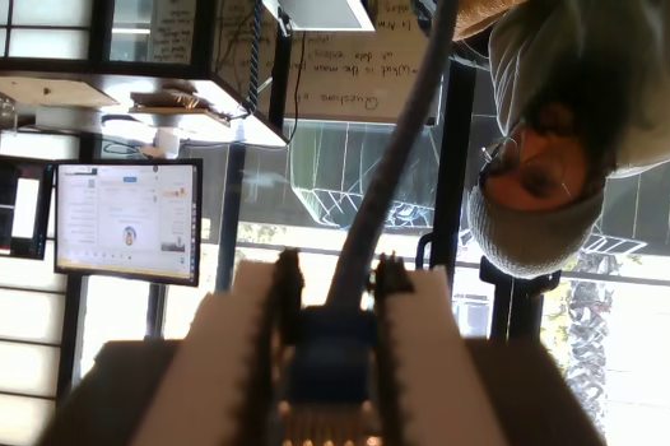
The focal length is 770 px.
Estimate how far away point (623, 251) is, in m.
3.17
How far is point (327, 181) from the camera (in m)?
2.77
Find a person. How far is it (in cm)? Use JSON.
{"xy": [566, 142], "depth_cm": 113.1}
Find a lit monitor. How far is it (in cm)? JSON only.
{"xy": [126, 221], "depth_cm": 210.2}
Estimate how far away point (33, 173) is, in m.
2.23
